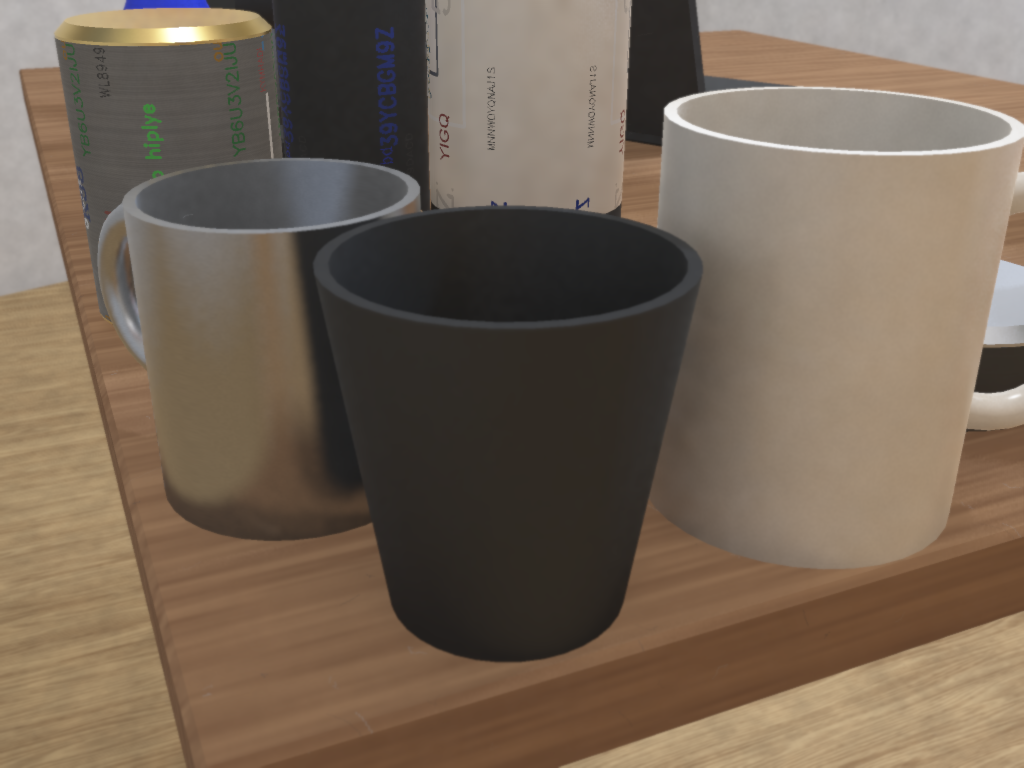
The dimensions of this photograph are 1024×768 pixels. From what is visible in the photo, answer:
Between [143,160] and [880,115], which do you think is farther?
[143,160]

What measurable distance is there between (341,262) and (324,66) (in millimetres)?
251

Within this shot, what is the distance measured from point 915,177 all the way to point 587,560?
0.346 ft

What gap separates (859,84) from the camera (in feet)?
3.034

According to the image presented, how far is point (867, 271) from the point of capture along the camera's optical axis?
0.774 feet

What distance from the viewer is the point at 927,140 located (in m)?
0.289

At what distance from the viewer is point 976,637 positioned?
1738mm

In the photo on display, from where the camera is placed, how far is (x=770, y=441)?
25.8cm

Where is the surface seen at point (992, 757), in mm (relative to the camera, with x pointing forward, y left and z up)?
(1498, -663, -516)

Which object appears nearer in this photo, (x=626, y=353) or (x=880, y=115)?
(x=626, y=353)

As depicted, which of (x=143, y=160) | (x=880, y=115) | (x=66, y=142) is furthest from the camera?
(x=66, y=142)

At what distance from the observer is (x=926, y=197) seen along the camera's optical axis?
23.0 centimetres

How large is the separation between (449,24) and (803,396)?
0.670 ft

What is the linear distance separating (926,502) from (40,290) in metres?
3.295

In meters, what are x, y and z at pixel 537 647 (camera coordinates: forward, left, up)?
(0.234, -0.005, -0.057)

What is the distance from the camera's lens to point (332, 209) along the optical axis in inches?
12.35

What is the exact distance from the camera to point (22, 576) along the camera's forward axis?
1.877 meters

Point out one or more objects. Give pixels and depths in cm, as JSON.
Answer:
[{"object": "cup", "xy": [507, 411], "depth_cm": 19.9}]
